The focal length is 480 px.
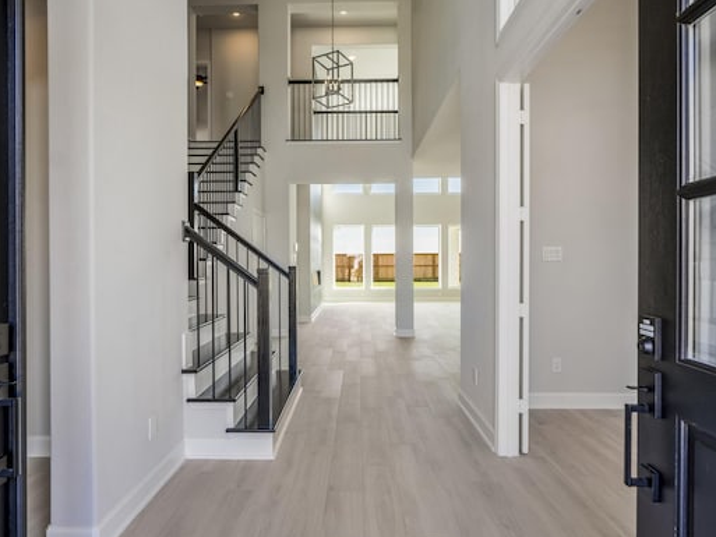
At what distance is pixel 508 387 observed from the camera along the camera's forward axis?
3.05 m

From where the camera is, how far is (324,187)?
13741mm

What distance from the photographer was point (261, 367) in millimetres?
3024

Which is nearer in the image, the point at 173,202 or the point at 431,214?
the point at 173,202

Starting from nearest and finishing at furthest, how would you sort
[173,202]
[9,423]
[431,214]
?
1. [9,423]
2. [173,202]
3. [431,214]

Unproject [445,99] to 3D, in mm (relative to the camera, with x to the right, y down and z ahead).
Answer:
(914, -1760, 4985)

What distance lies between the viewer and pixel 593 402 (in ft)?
13.4

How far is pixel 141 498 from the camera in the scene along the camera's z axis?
2376 mm

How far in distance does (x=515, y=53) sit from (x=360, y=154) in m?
5.54

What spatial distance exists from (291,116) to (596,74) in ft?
18.7

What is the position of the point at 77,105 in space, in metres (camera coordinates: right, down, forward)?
(-1.17, -0.68, 1.96)

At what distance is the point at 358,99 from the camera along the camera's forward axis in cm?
1130

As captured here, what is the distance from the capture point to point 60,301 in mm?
1971

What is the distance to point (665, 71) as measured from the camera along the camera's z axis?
1.23 meters

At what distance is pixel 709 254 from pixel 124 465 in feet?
7.97

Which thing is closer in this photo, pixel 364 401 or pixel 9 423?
pixel 9 423

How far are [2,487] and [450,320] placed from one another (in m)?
9.30

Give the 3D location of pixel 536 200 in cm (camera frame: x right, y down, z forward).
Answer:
(149, -57, 401)

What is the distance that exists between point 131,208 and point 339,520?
1836mm

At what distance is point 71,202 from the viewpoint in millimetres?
1967

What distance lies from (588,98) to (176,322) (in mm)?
3661

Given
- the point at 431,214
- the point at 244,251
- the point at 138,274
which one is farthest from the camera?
the point at 431,214

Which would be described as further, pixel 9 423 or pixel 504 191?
pixel 504 191
